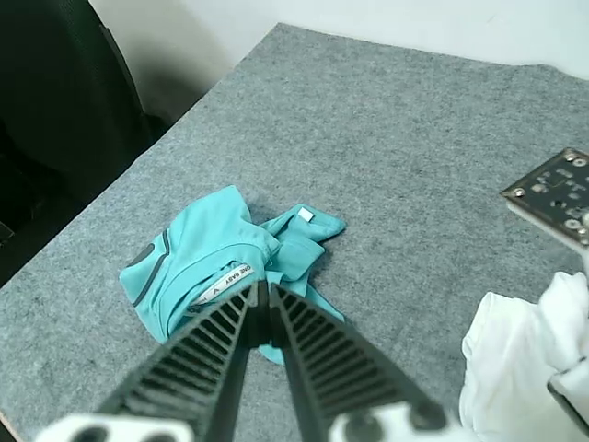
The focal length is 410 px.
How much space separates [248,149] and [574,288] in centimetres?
35.2

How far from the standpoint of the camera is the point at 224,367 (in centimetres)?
9.2

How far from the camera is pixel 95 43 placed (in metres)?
0.572

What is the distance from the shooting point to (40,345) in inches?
15.18

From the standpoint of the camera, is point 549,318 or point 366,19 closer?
point 549,318

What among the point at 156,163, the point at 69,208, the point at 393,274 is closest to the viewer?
the point at 393,274

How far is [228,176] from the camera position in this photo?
467 mm

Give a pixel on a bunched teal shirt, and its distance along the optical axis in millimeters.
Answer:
[213,262], 345 millimeters

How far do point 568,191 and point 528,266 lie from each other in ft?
0.683

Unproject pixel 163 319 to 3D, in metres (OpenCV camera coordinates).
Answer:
(-0.103, 0.077, 0.332)

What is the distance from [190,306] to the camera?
33.0cm

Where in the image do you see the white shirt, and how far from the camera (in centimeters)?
(525, 354), 28.2 centimeters

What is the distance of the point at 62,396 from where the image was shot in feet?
1.159

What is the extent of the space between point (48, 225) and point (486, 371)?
40.79 inches

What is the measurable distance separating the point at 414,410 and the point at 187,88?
36.68 inches

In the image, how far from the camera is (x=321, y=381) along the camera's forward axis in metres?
0.087

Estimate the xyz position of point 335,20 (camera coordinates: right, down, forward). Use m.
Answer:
(0.059, -0.279, 0.579)

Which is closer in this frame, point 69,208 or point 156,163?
point 156,163

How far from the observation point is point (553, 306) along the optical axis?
23.7cm
